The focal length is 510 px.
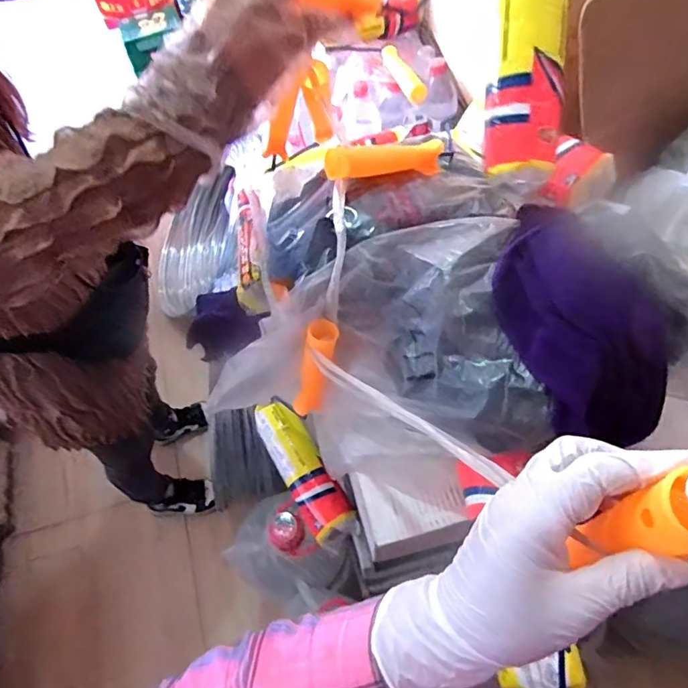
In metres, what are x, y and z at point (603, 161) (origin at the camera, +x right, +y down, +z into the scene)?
(0.300, -0.210, 0.602)

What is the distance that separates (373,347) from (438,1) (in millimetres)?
762

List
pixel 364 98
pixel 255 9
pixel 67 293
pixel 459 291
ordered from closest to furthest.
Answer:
pixel 255 9 → pixel 459 291 → pixel 67 293 → pixel 364 98

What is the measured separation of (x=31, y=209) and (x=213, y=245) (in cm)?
155.9

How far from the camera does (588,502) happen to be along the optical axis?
0.767 ft

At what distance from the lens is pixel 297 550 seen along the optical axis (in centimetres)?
103.6

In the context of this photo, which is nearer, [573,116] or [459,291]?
[459,291]

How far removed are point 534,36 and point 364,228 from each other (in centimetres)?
23.1

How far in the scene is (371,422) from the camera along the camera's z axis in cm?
54.5

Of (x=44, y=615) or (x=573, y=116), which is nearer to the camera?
(x=573, y=116)

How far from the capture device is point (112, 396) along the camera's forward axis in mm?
868

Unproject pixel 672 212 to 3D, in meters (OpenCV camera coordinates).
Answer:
(0.434, -0.174, 0.685)

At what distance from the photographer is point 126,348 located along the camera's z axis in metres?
0.873

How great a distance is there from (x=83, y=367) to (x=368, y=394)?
57.5cm

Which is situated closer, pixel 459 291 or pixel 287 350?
pixel 459 291

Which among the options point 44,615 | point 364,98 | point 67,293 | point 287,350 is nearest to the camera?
point 287,350

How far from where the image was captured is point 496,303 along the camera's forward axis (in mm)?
479

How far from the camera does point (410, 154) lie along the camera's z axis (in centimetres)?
60.4

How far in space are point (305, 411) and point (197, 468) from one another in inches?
40.44

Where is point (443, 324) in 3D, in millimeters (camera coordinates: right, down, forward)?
(94, -18, 485)

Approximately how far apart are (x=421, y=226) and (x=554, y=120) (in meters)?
0.152

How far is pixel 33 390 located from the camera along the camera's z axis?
2.587 feet

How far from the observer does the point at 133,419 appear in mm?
929
